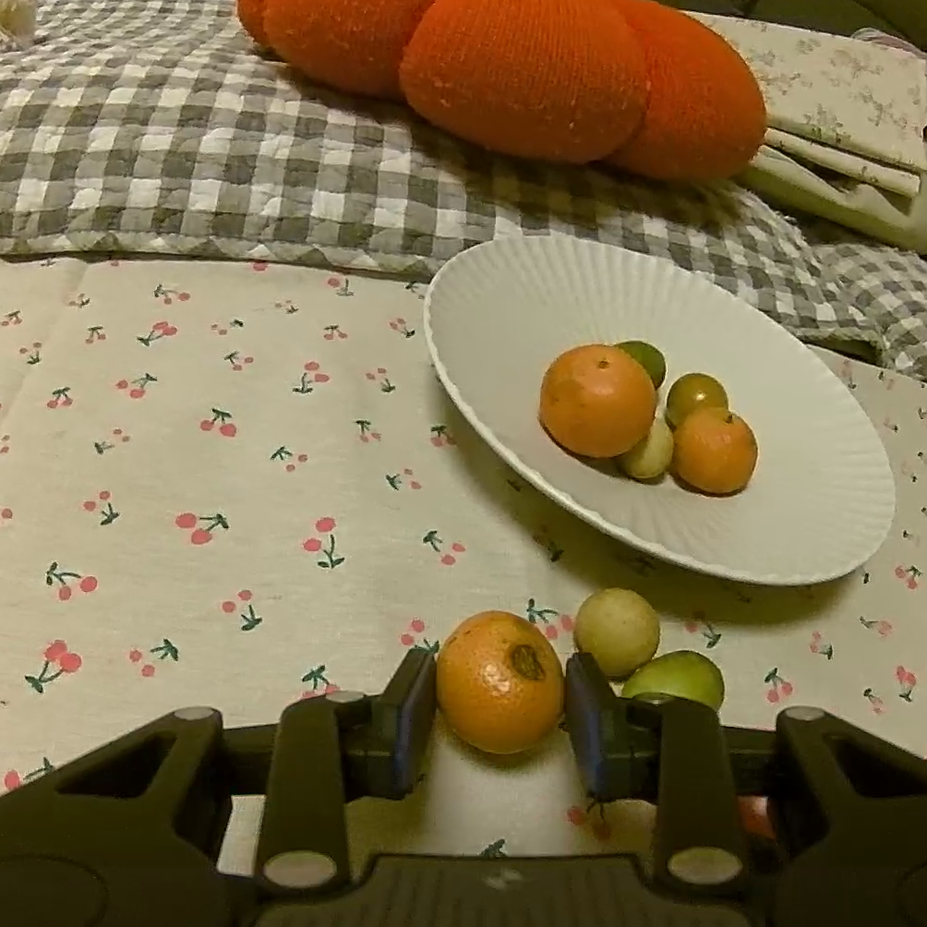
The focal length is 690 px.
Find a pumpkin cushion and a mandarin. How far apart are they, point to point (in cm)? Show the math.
Pumpkin cushion: at (511, 42), depth: about 27.3 cm
Mandarin: at (499, 681), depth: about 15.1 cm
Gap across the image: about 25.8 cm
Depth gap = 27.3 - 15.1 = 12.2 cm
Distance = sqrt(gap across the image^2 + depth gap^2) = sqrt(25.8^2 + 12.2^2) = 28.5 cm
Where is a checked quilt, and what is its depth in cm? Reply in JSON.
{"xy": [142, 144], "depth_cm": 26.6}
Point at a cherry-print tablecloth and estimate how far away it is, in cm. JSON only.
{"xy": [50, 458], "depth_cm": 19.9}
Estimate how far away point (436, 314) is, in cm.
24.2
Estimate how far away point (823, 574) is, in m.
0.205
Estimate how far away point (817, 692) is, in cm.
22.1
